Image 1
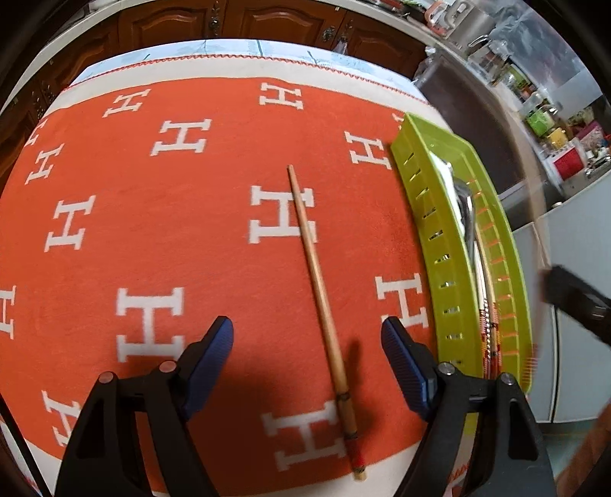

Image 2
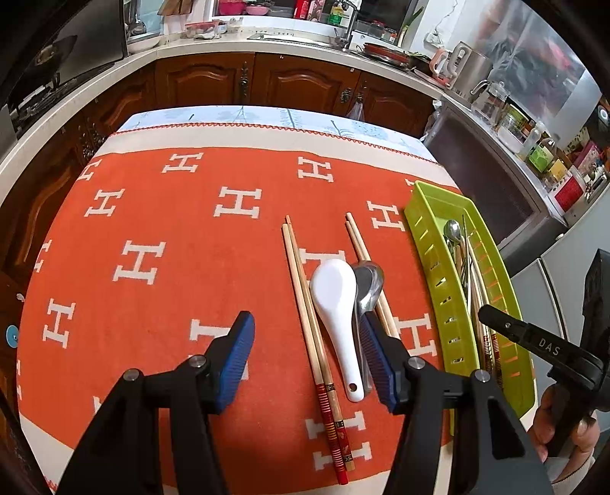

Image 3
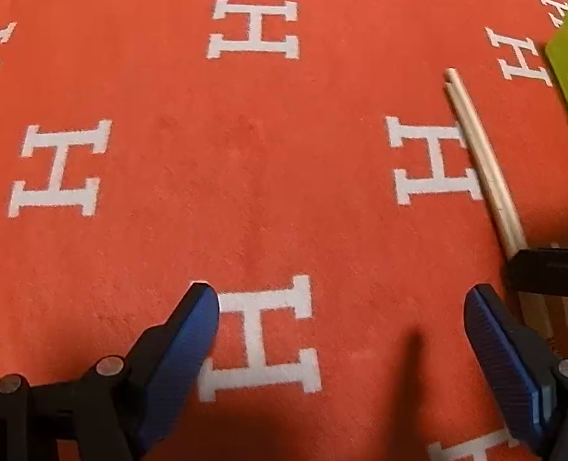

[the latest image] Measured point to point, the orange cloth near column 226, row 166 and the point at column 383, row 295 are 0.083m apart.
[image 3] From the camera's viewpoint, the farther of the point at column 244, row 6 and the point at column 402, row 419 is the point at column 244, row 6.
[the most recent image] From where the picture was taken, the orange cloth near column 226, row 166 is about 0.159m away.
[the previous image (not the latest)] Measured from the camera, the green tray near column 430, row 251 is 0.230m away.
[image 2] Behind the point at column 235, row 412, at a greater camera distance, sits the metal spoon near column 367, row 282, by 0.050m.
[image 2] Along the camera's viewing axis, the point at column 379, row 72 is 0.606m out.
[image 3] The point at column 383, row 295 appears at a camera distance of 0.151m.
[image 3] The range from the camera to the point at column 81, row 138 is 0.154m.
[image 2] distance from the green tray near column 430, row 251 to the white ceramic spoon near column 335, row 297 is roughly 0.131m
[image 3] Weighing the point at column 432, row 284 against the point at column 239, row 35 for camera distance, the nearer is the point at column 432, row 284.
